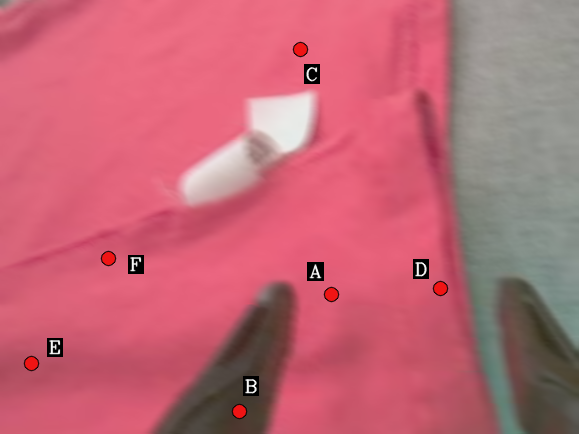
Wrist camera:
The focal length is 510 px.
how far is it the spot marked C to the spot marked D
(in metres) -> 0.116 m
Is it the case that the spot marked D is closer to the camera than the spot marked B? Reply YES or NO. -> NO
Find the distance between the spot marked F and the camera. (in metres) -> 0.184 m
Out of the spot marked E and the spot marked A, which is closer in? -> the spot marked A
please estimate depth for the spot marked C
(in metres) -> 0.199 m
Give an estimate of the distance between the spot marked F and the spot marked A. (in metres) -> 0.085 m
